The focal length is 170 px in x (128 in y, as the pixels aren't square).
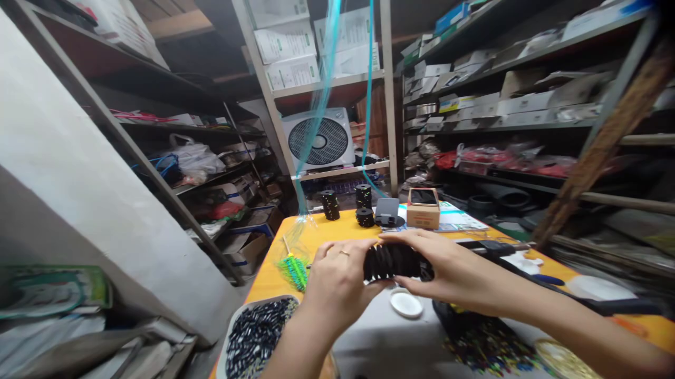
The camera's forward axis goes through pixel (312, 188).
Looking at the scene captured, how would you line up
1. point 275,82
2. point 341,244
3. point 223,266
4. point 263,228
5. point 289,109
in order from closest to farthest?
point 341,244 → point 275,82 → point 289,109 → point 223,266 → point 263,228

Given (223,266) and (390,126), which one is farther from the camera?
(223,266)

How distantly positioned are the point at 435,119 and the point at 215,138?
2322mm

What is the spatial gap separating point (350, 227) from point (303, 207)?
0.774 ft

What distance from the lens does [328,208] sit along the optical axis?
0.645 m

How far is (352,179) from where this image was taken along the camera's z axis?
1.029 meters

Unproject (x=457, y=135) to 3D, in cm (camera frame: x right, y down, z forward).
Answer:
(110.4, -53.4, 128.4)

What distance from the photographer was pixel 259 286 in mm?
413

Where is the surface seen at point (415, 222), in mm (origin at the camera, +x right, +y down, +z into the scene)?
(320, 141, 526)

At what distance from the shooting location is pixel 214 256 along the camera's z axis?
98.2 cm

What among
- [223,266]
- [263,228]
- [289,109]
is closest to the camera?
[289,109]

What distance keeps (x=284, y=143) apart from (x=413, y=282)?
0.668 meters

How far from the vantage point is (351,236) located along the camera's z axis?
53.8 centimetres

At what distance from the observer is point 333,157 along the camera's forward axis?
78.7 centimetres

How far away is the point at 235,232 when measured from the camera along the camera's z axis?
4.528 feet

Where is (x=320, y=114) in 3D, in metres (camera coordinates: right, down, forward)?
(0.024, -0.307, 0.524)

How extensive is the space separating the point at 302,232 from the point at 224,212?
81.6cm

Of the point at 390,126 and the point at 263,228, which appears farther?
the point at 263,228

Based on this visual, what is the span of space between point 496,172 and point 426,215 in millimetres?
1106

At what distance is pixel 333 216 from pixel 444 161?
1.346 m

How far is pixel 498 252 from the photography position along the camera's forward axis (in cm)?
22.1

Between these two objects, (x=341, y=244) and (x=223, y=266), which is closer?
(x=341, y=244)

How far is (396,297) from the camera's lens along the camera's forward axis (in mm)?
310
